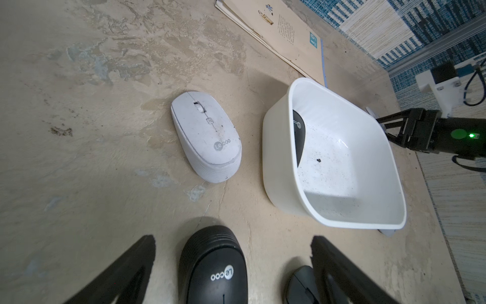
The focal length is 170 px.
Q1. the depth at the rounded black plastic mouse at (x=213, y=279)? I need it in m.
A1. It's roughly 0.131 m from the lens.

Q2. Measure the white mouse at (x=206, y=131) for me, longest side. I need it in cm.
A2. It measures roughly 9.7 cm.

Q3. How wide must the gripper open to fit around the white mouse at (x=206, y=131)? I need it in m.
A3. About 0.057 m.

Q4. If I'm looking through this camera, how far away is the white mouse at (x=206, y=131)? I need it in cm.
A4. Approximately 16.6 cm.

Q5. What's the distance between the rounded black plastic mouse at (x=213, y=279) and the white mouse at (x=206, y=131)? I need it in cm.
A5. 11.6 cm

